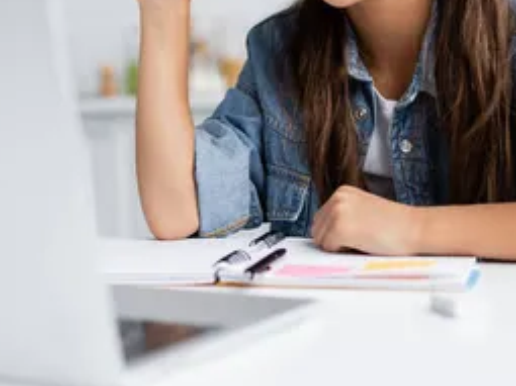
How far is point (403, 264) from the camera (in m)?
1.012
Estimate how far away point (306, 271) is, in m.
1.006
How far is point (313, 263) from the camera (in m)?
1.016
